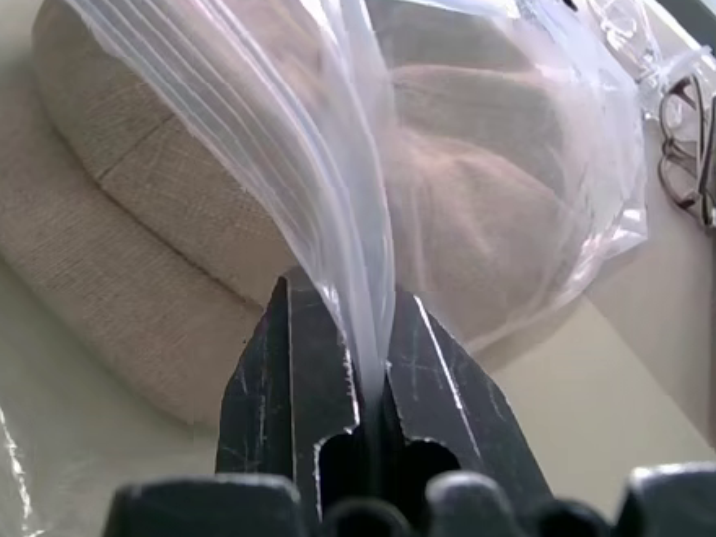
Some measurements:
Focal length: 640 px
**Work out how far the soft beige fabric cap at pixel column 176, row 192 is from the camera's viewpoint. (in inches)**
5.5 inches

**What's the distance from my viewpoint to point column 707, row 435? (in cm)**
27.4 centimeters

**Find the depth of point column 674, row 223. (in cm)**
37.1 centimeters

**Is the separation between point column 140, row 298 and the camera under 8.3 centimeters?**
no

